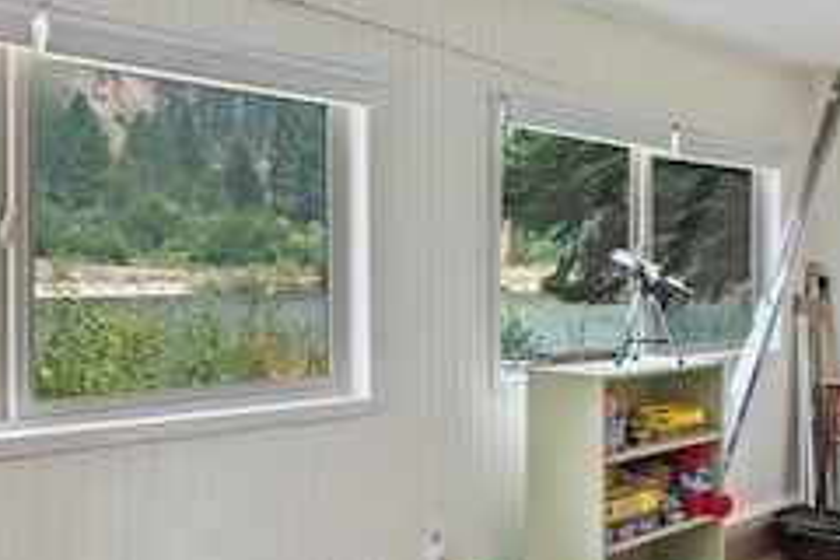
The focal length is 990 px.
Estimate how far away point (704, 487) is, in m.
3.173
